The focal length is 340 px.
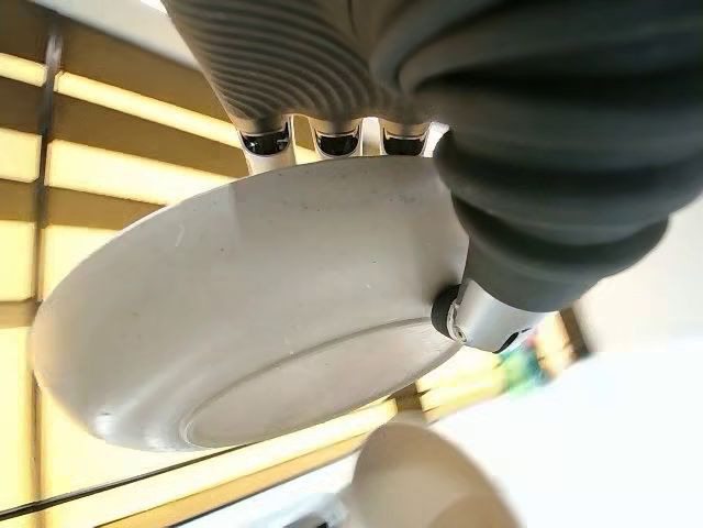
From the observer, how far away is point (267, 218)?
0.100 m

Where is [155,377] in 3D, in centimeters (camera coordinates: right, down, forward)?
(-6.3, 2.9, 10.7)

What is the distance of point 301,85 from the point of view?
0.085 meters

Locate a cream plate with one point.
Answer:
[253,308]

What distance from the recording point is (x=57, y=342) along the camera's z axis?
0.113 meters

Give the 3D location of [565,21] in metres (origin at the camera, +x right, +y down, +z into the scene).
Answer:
(0.026, -0.033, 0.043)

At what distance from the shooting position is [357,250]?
0.345 ft

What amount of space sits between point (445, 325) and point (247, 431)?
143 millimetres

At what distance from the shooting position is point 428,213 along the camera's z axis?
0.366 feet

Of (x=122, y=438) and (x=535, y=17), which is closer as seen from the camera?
(x=535, y=17)

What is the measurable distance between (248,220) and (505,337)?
8.5 centimetres

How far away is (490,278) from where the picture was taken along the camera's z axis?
0.088 meters

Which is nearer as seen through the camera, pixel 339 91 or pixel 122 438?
pixel 339 91

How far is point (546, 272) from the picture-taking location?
0.073 m

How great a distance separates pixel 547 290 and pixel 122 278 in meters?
0.116

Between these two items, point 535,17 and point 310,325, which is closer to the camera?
point 535,17

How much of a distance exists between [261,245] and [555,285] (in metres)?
0.077

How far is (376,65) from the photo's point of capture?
0.064 m
